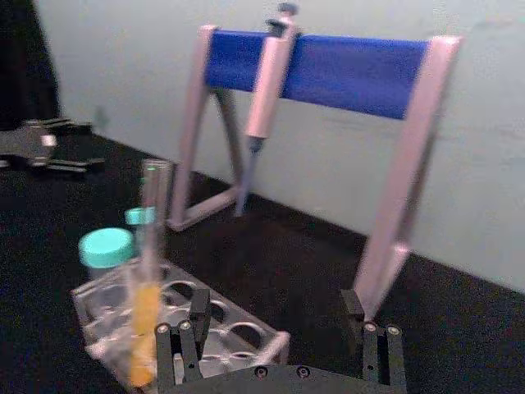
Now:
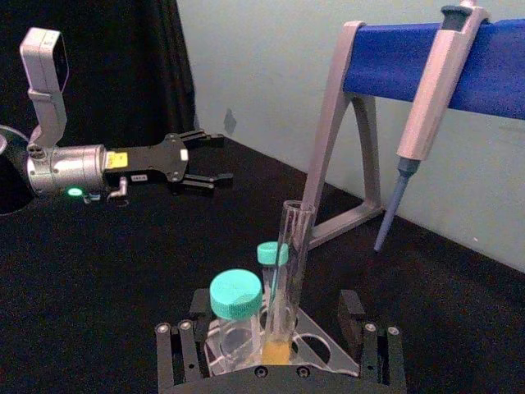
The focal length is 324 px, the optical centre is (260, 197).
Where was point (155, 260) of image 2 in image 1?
[16, 255]
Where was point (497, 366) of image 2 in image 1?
[327, 292]
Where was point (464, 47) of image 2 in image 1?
[287, 51]
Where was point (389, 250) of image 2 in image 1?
[253, 224]
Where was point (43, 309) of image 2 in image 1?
out of view
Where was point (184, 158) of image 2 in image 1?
[49, 143]
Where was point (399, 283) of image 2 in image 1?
[261, 247]
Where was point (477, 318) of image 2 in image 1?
[317, 264]
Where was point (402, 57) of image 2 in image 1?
[247, 57]
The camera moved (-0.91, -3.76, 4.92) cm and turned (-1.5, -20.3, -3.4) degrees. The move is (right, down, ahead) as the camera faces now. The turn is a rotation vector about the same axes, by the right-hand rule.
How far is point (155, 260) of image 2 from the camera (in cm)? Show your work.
In image 1: (16, 255)
Lens distortion: small
Without the rotation = (16, 255) rotated by (1.5, 20.3, 3.4) degrees = (161, 228)
Parallax in y = 228 - 260 = -32 px
Pixels from centre = 228 - 197 = 31 px
Depth = (focal length × move down - pixels from centre × move ahead) / parallax = (324 × (-3.76) - 31 × 4.92) / (-32) = (-1218.24 - 152.52) / (-32) = -1370.76 / (-32) = 42.8 cm
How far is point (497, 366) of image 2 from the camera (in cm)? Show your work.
In image 1: (327, 292)
Lens distortion: small
Without the rotation = (327, 292) rotated by (1.5, 20.3, 3.4) degrees = (454, 304)
Parallax in y = 304 - 366 = -62 px
Pixels from centre = 304 - 197 = 107 px
Depth = (focal length × move down - pixels from centre × move ahead) / parallax = (324 × (-3.76) - 107 × 4.92) / (-62) = (-1218.24 - 526.44) / (-62) = -1744.68 / (-62) = 28.1 cm
